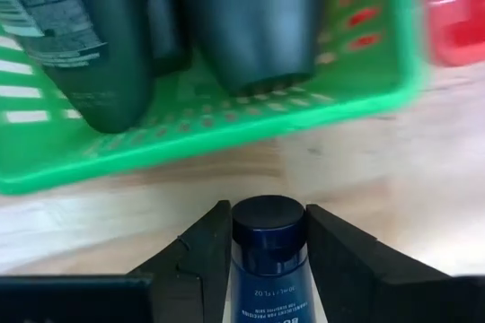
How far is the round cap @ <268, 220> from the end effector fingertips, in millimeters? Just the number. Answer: 4
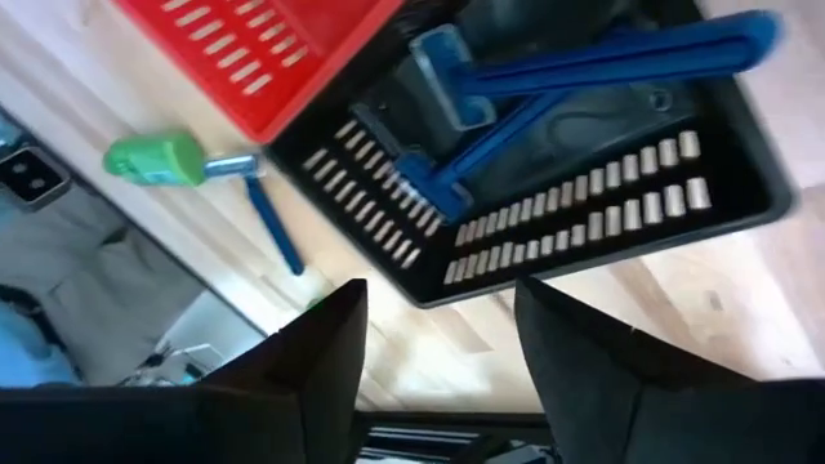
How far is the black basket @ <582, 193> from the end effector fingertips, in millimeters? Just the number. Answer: 91
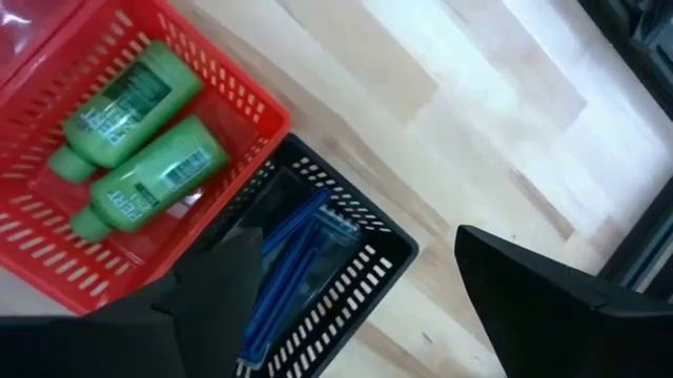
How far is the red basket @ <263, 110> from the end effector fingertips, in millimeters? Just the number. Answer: 123
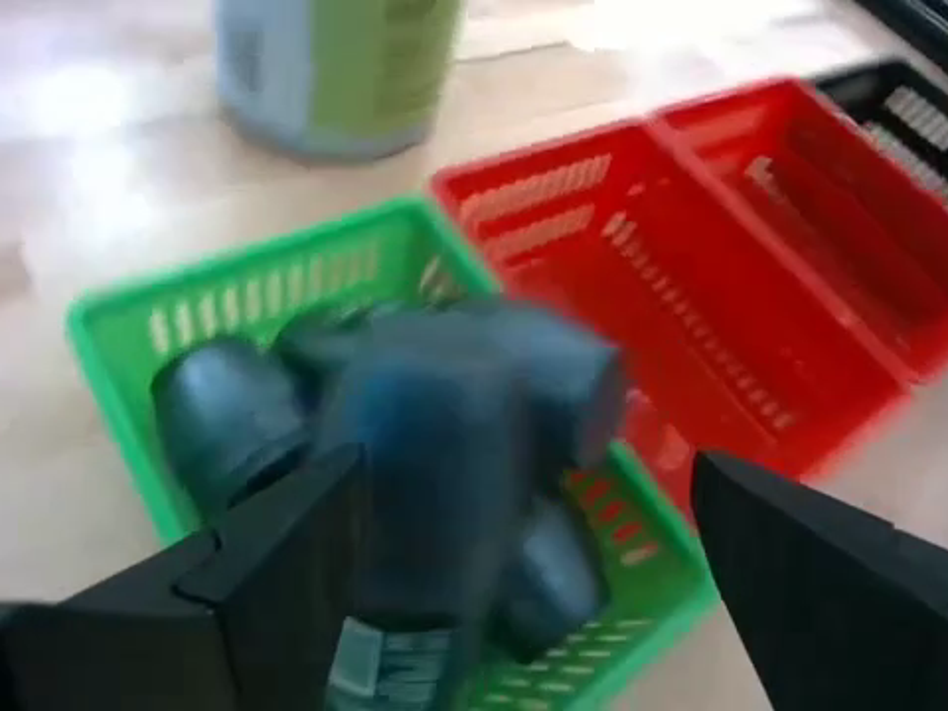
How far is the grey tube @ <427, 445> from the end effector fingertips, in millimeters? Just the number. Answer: 25
